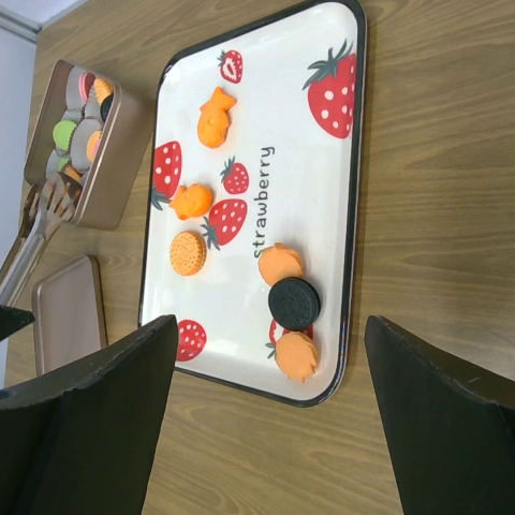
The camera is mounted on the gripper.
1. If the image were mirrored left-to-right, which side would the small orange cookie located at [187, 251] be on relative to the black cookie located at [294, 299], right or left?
Right.
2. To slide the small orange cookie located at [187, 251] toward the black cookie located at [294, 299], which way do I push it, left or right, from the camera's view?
Right.
